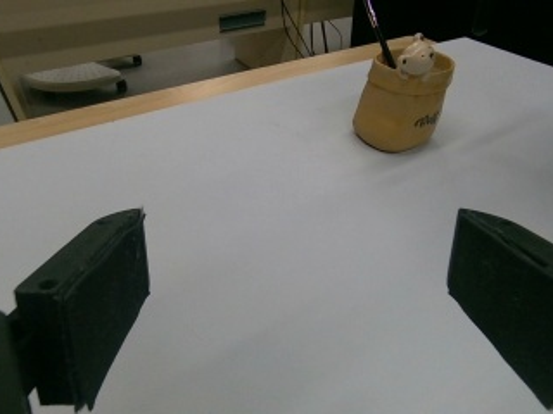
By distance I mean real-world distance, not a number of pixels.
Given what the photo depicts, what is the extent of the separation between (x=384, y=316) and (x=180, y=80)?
6.291ft

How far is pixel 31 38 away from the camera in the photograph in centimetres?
117.3

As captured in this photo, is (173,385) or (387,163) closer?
(173,385)

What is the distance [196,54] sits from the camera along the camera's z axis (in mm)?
2203

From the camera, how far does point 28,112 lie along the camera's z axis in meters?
1.438

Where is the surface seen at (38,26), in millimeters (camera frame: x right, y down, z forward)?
(-765, -582, 1165)

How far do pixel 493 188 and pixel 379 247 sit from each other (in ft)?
0.448

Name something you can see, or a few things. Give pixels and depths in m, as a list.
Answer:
- tan cup-shaped holder [401, 104]: 0.340 m

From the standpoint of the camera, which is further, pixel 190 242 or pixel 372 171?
pixel 372 171

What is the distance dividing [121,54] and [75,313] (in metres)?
1.534

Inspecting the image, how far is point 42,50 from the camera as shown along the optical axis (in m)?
1.209

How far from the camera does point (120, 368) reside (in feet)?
0.657

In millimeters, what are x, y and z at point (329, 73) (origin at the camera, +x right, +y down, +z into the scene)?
(72, -185, 520)

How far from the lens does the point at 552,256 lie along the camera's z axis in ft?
0.246

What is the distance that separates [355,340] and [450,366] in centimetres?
5.2

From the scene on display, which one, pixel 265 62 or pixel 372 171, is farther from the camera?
pixel 265 62

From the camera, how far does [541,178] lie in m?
0.349

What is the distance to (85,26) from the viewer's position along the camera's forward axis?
4.095ft
